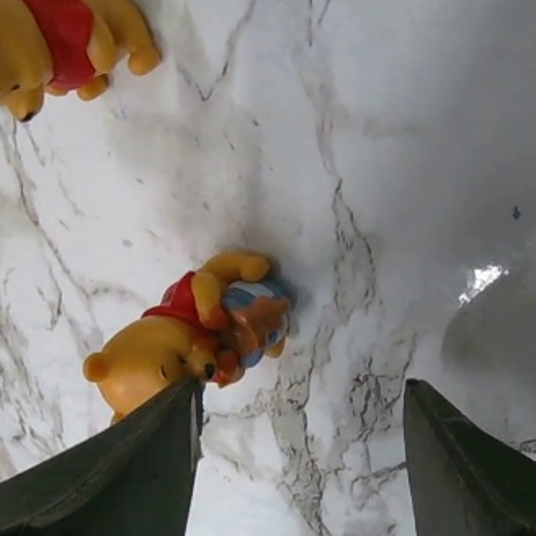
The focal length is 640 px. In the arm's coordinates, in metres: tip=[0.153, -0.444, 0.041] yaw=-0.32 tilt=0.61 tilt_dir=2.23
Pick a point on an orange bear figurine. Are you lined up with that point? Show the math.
Orange bear figurine: pixel (183, 337)
Where the gripper would land if lowered vertically: (353, 337)
Gap right in the image ≈ -0.024 m
Gap up in the image ≈ 0.013 m
Image right, in the arm's axes = (cos(yaw), sin(yaw)) = (cos(-0.32), sin(-0.32)) = (0.949, -0.315)
Image up, in the arm's axes = (-sin(yaw), cos(yaw)) = (0.315, 0.949)
Move = gap right × image right + gap up × image up = -0.024 × (0.949, -0.315) + 0.013 × (0.315, 0.949) = (-0.019, 0.020) m
Goal = tip + move = (0.153, -0.444) + (-0.019, 0.020) = (0.134, -0.424) m
Distance to move = √((-0.019)² + 0.020²) = 0.028 m
Lined up (within 0.02 m)? 0.028 ≥ 0.02, so no
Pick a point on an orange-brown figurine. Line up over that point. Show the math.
Orange-brown figurine: pixel (2, 41)
Where the gripper would land if lowered vertically: (353, 337)
Gap right in the image ≈ -0.059 m
Gap up in the image ≈ 0.074 m
Image right, in the arm's axes = (cos(yaw), sin(yaw)) = (cos(-0.32), sin(-0.32)) = (0.949, -0.315)
Image up, in the arm's axes = (-sin(yaw), cos(yaw)) = (0.315, 0.949)
Move = gap right × image right + gap up × image up = -0.059 × (0.949, -0.315) + 0.074 × (0.315, 0.949) = (-0.033, 0.089) m
Goal = tip + move = (0.153, -0.444) + (-0.033, 0.089) = (0.120, -0.355) m
Distance to move = √((-0.033)² + 0.089²) = 0.095 m
Already lined up (within 0.02 m)? 0.095 ≥ 0.02, so no
